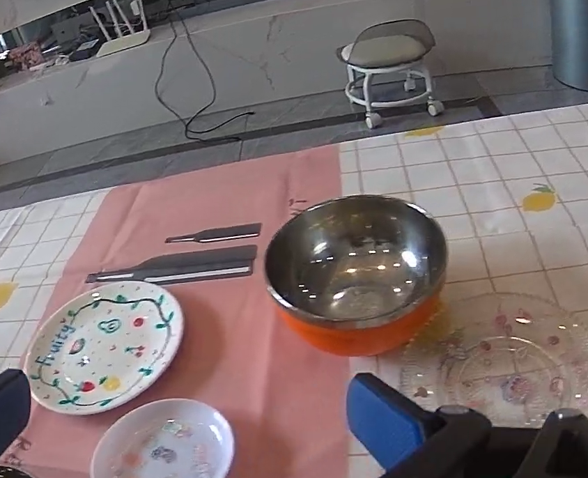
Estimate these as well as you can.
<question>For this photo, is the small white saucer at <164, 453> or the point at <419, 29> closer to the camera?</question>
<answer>the small white saucer at <164, 453></answer>
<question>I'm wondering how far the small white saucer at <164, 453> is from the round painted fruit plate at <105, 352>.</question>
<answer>12.3 cm</answer>
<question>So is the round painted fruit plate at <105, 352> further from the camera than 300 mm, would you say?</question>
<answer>yes</answer>
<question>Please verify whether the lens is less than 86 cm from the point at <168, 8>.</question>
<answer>no</answer>
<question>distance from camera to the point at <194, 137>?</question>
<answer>166.6 cm</answer>
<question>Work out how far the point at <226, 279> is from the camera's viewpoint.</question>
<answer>46.5 cm</answer>
